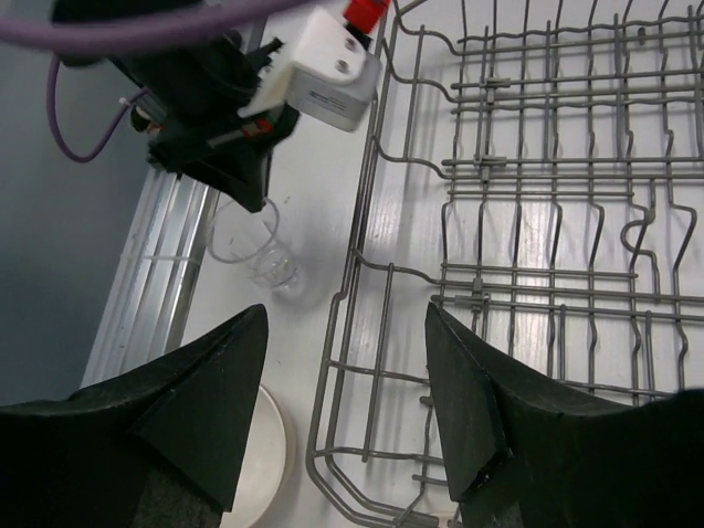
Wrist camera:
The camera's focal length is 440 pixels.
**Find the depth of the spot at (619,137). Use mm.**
About 367 mm.

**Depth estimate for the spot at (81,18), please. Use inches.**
About 6.4 in.

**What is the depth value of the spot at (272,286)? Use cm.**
About 42.2 cm.

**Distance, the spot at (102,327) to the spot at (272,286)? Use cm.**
About 19.8 cm.

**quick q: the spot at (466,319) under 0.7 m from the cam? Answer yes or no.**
Yes.

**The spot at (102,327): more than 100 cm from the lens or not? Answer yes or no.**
No.

